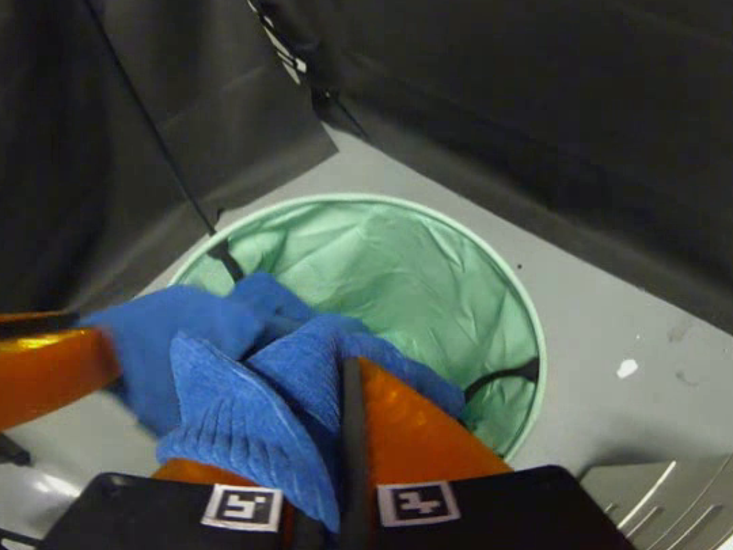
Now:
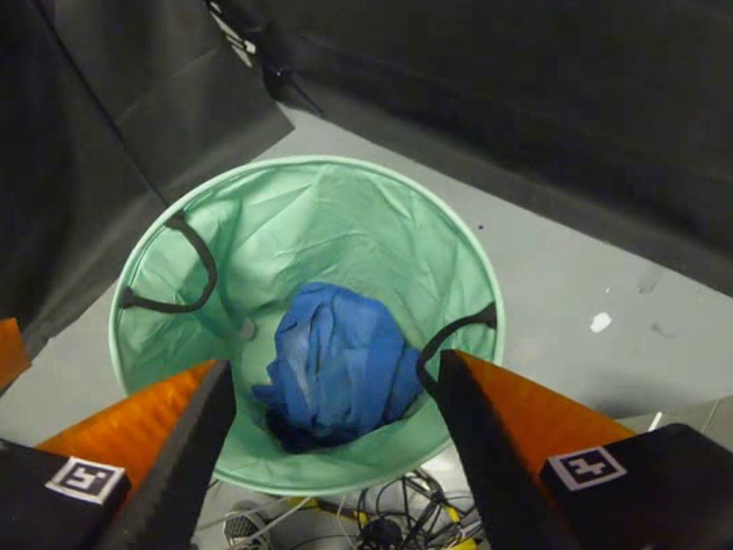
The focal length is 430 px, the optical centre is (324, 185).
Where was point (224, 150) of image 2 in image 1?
[267, 167]
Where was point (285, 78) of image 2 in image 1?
[333, 98]
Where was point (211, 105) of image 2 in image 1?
[256, 121]
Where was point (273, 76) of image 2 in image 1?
[321, 96]
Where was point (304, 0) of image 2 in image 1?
[360, 22]
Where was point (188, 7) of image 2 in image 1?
[240, 19]
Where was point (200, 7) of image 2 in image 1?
[253, 20]
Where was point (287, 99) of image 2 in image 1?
[332, 120]
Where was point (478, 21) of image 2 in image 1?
[537, 56]
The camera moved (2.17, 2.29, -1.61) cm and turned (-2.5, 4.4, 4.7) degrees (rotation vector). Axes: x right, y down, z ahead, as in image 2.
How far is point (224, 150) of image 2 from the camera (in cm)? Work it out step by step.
Match in image 1: (267, 167)
Lens distortion: small
Corrected for the turn = (267, 167) rotated by (2.5, -4.4, -4.7) degrees = (231, 154)
Disparity in x = 231 - 224 = 7 px, too small to triangulate
Estimated depth ≈ 125.4 cm
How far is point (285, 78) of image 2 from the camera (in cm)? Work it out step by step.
Match in image 1: (333, 98)
Lens distortion: too large to triangulate
Estimated depth ≈ 120.7 cm
